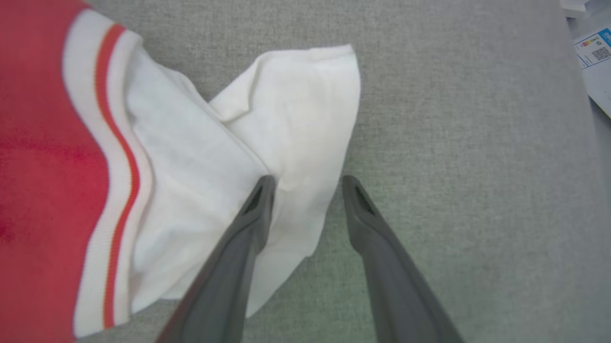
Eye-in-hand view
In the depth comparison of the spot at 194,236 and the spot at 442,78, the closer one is the spot at 194,236.
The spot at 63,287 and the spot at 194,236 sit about 2.1 inches from each other.
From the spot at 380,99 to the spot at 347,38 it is 1.4 inches.
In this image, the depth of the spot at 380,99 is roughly 4.4 inches.
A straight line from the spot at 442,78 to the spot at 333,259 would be 4.2 inches long.
